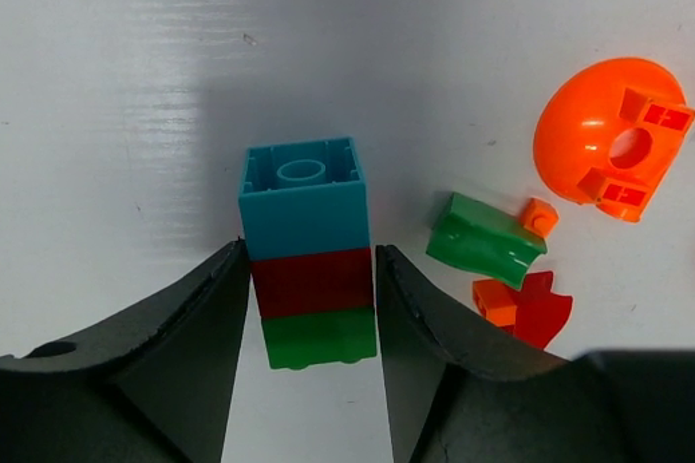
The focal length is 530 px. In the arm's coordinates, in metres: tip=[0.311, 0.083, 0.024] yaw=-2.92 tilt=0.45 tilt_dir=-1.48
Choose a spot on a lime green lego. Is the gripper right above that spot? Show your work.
Lime green lego: at (477, 240)
Where the gripper would land: (310, 252)
Gap right in the picture ≈ 0.050 m
Gap up in the picture ≈ 0.000 m
Picture right, in the arm's axes = (cos(yaw), sin(yaw)) = (cos(-2.92), sin(-2.92)) = (-0.976, -0.220)
Picture up, in the arm's axes = (-sin(yaw), cos(yaw)) = (0.220, -0.976)
Move = gap right * picture right + gap up * picture up = 0.050 * (-0.976, -0.220) + 0.000 * (0.220, -0.976) = (-0.049, -0.011) m
New position = tip + move = (0.311, 0.083) + (-0.049, -0.011) = (0.262, 0.072) m
Length of the move = sqrt((-0.049)^2 + (-0.011)^2) = 0.050 m
Lined up (within 0.02 m)? 0.050 >= 0.02, so no
